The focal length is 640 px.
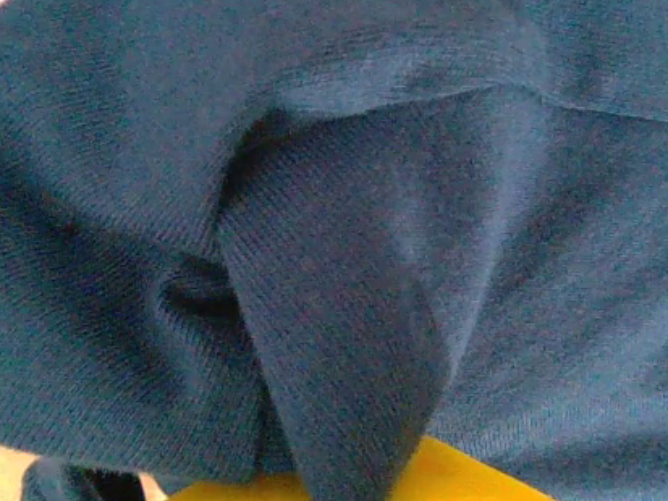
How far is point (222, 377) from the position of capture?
2.77 inches

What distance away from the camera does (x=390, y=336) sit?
0.229ft

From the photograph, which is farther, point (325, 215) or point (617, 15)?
point (617, 15)

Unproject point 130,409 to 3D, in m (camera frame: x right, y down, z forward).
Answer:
(-0.021, 0.017, 0.068)

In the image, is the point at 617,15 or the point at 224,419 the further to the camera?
the point at 617,15

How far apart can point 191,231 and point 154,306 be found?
1.0 cm

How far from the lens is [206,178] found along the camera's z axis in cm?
6.5

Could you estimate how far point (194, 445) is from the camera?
0.069 meters

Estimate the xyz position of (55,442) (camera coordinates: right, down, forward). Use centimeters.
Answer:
(-2.9, 2.0, 6.7)

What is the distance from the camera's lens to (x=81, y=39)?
73 mm

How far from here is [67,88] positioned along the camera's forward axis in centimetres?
7.1

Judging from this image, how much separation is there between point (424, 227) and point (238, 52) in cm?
3.1

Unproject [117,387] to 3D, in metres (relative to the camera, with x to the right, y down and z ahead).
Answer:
(-0.023, 0.014, 0.068)

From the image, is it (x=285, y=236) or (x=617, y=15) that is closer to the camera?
(x=285, y=236)

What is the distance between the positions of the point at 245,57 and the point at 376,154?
0.062ft

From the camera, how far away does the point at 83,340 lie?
68 mm

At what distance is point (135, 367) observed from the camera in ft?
0.227

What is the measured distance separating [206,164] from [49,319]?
23 millimetres

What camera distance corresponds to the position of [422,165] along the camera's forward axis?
0.080 meters

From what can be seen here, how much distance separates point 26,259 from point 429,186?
0.047 m

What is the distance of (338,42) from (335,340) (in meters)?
0.032
